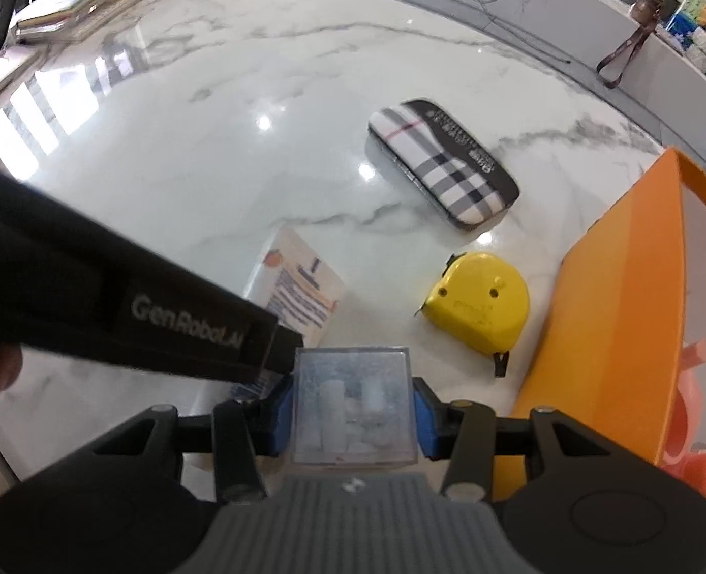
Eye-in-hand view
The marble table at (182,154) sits 239 mm from the camera.
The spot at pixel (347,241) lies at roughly 220 mm from the camera.
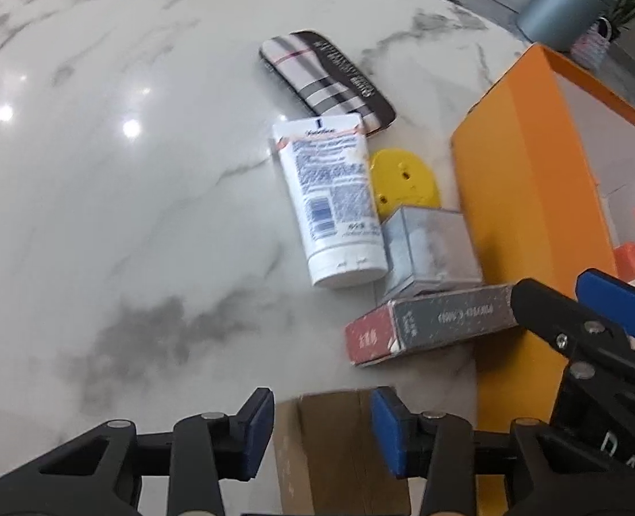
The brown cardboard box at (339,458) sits 151 mm from the camera.
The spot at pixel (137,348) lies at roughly 199 mm from the camera.
